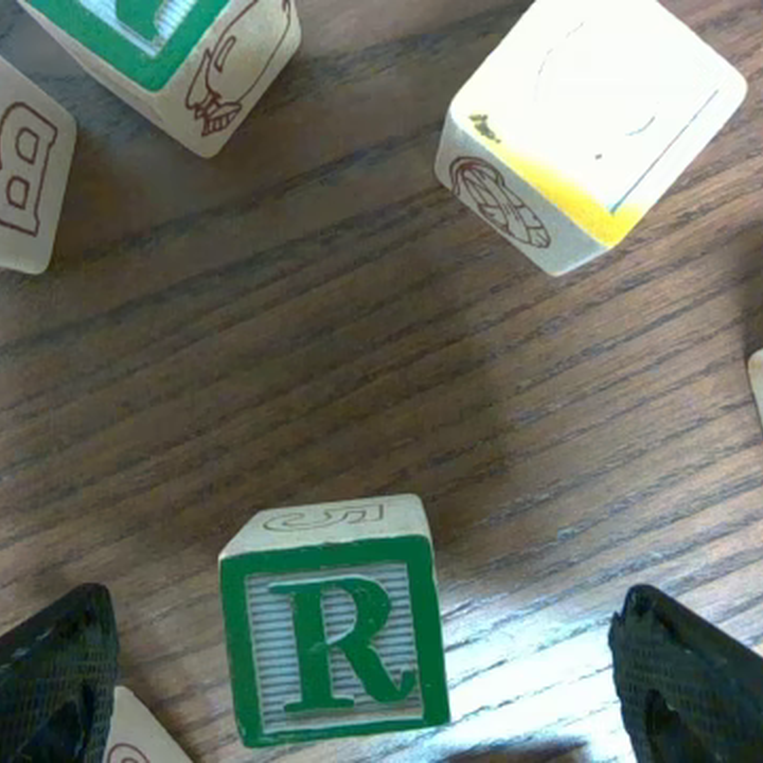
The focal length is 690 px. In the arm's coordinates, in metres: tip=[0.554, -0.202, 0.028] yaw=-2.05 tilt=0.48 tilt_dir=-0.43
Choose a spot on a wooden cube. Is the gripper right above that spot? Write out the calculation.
Wooden cube: pixel (327, 564)
Spot straight below the gripper: (351, 625)
Offset right in the picture ≈ -0.003 m
Offset up in the picture ≈ 0.008 m
Picture right, in the arm's axes = (cos(yaw), sin(yaw)) = (cos(-2.05), sin(-2.05)) = (-0.461, -0.887)
Picture up, in the arm's axes = (-sin(yaw), cos(yaw)) = (0.887, -0.461)
Move = offset right × picture right + offset up × picture up = -0.003 × (-0.461, -0.887) + 0.008 × (0.887, -0.461) = (0.008, -0.001) m
Target = tip + move = (0.554, -0.202) + (0.008, -0.001) = (0.562, -0.203) m
Length of the move = √(0.008² + (-0.001)²) = 0.008 m
Lined up (within 0.02 m)? 0.008 < 0.02, so yes
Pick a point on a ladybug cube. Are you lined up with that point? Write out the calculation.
Ladybug cube: pixel (600, 96)
Spot straight below the gripper: (351, 625)
Offset right in the picture ≈ 0.032 m
Offset up in the picture ≈ 0.072 m
Picture right, in the arm's axes = (cos(yaw), sin(yaw)) = (cos(-2.05), sin(-2.05)) = (-0.461, -0.887)
Picture up, in the arm's axes = (-sin(yaw), cos(yaw)) = (0.887, -0.461)
Move = offset right × picture right + offset up × picture up = 0.032 × (-0.461, -0.887) + 0.072 × (0.887, -0.461) = (0.049, -0.062) m
Target = tip + move = (0.554, -0.202) + (0.049, -0.062) = (0.603, -0.264) m
Length of the move = √(0.049² + (-0.062)²) = 0.079 m
Lined up (within 0.02 m)? 0.079 ≥ 0.02, so no
